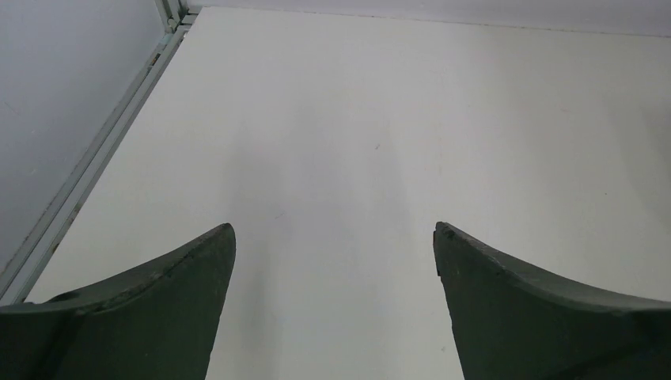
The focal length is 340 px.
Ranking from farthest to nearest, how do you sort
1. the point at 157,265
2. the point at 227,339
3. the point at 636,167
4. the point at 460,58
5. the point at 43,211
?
the point at 460,58 > the point at 636,167 > the point at 43,211 > the point at 227,339 > the point at 157,265

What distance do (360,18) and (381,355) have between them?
0.43 meters

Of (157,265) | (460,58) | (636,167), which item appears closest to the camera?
(157,265)

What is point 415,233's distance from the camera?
27.2cm

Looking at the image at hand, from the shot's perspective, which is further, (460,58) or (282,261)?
(460,58)

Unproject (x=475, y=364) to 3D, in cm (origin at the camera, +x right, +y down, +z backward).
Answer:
(4.4, 5.5, -10.7)

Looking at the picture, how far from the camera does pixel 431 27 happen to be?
0.46m

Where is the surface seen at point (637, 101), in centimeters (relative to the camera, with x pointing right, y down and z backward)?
(34.4, -10.3, -38.5)

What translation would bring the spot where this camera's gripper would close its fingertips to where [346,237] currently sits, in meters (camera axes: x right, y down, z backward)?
(0.009, 0.019, -0.118)

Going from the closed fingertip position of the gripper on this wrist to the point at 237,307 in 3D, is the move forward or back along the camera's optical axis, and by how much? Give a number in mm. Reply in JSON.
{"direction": "forward", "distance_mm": 82}

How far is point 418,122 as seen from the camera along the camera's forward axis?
350 mm

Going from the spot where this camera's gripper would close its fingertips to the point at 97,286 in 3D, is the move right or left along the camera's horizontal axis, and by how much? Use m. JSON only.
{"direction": "left", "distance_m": 0.057}

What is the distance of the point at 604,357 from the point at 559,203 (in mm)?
280

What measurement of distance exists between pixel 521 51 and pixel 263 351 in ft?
1.51

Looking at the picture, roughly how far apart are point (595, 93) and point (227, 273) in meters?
0.46

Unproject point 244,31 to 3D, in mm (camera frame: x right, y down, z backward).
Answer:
(-120, -207, -437)

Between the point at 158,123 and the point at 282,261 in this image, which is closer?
the point at 282,261

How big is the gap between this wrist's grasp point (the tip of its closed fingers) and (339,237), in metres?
0.12

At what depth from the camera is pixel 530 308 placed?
7.8 centimetres

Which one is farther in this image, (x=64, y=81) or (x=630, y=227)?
(x=64, y=81)

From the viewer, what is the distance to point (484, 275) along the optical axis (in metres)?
0.10

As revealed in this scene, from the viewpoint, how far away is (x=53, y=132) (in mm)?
310

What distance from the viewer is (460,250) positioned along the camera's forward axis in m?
0.12

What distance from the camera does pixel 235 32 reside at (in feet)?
1.43

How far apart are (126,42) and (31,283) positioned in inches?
11.18

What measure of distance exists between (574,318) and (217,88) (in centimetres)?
37.7

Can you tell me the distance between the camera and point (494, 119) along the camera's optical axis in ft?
1.17
